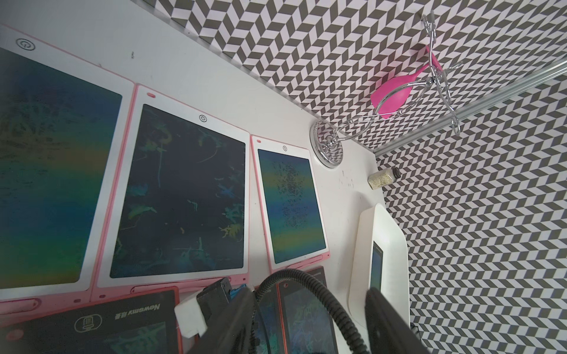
Compared with the fingertips, the tablet located at (294, 230) sits off to the side by 5mm to the left.
The gripper's remaining advance to be level with the tablet located at (294, 230) is 307mm.
